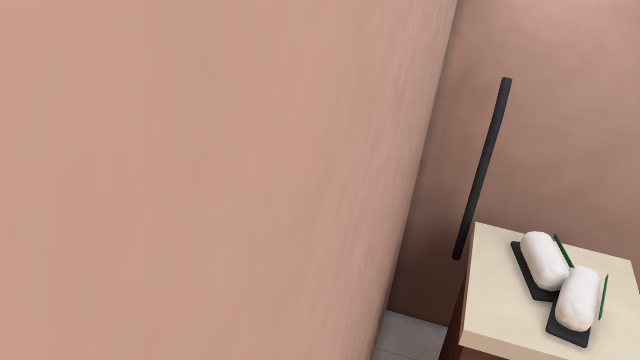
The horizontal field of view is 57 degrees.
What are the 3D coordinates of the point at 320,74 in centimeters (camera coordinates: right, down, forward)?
(0.0, -6.3, 35.0)

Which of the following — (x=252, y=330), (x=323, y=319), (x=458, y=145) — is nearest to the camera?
(x=252, y=330)

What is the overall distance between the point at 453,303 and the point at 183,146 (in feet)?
9.61

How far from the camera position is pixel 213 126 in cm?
21.0

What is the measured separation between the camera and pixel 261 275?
0.33 meters

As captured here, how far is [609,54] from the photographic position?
7.203 feet

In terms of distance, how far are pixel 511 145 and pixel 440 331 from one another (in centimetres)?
108.9

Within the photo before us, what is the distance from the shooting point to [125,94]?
0.488ft

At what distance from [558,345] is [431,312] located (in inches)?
48.00

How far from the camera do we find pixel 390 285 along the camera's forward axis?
9.302 ft

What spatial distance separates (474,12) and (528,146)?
2.003 ft

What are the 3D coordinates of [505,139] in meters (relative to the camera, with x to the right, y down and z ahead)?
(0.784, -0.171, 2.468)

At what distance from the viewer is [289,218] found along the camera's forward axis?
0.36 meters

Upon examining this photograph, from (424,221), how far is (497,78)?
2.522 feet

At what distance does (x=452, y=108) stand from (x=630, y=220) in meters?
0.90

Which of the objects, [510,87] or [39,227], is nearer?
[39,227]

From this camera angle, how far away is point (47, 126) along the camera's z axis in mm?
123

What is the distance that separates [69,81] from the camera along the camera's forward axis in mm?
126

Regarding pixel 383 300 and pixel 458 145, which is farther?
pixel 458 145

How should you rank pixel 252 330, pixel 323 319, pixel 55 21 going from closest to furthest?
pixel 55 21
pixel 252 330
pixel 323 319

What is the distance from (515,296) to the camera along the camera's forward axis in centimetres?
200.5

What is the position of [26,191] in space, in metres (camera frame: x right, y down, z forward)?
(-0.061, 0.002, 0.121)

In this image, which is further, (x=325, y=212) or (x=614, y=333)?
(x=614, y=333)
